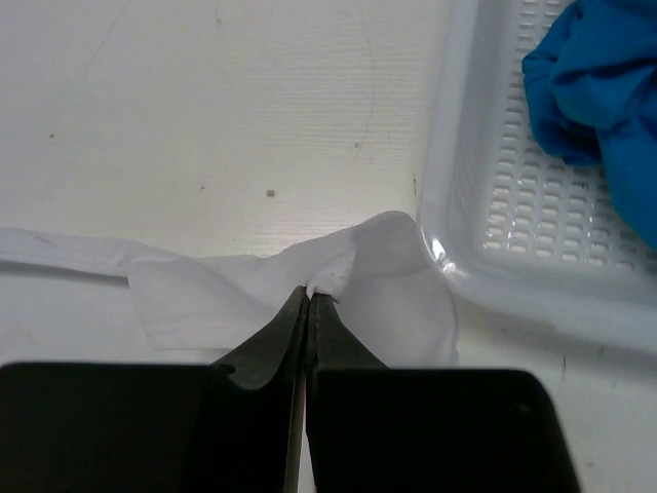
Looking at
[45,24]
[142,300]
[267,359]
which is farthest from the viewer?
[45,24]

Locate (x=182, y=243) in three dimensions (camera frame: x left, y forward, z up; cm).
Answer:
(11.1, 30.4, 0.7)

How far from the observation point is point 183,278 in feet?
0.954

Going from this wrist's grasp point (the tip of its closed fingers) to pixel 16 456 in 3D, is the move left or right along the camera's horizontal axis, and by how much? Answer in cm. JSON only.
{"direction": "left", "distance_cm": 1.7}

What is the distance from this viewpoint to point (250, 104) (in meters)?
0.317

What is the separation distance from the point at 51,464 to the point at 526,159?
0.297 m

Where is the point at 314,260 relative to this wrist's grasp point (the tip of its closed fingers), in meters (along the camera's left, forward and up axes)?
(0.004, 0.129, 0.011)

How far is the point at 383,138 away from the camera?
0.965 feet

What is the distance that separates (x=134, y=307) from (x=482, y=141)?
27.8 cm

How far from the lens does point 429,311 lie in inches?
10.36

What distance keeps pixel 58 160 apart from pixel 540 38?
392 millimetres

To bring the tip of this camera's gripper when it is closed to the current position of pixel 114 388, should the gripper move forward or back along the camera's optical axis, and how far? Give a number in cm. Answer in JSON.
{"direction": "back", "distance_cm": 11.7}

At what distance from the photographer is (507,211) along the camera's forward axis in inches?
10.52

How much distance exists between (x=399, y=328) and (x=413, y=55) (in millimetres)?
202

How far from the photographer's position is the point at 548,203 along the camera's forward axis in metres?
0.263

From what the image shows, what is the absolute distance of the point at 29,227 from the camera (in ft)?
1.079

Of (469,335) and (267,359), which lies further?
(469,335)

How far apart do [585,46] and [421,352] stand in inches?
7.40

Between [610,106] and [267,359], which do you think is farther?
[610,106]

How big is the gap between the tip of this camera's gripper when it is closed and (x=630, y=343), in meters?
0.125

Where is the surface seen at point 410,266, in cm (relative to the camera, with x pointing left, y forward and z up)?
(-5.3, 26.3, -0.9)

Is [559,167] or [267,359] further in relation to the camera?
[559,167]

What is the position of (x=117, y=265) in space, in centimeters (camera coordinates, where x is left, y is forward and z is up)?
(16.4, 30.9, -1.0)

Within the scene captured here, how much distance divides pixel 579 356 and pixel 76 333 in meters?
0.354

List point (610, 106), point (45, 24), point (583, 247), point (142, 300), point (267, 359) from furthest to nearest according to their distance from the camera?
point (45, 24), point (142, 300), point (583, 247), point (610, 106), point (267, 359)

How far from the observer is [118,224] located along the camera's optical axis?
0.316m

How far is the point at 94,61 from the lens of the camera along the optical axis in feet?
1.147
